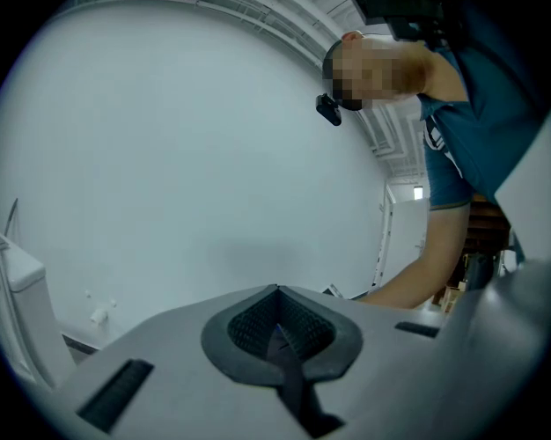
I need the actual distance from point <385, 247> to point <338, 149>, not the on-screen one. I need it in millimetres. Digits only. 2634
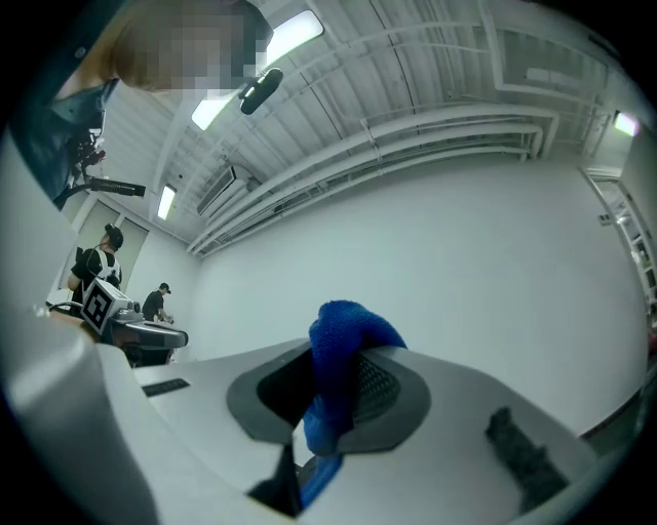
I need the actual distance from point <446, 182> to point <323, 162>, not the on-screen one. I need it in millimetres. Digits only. 1246
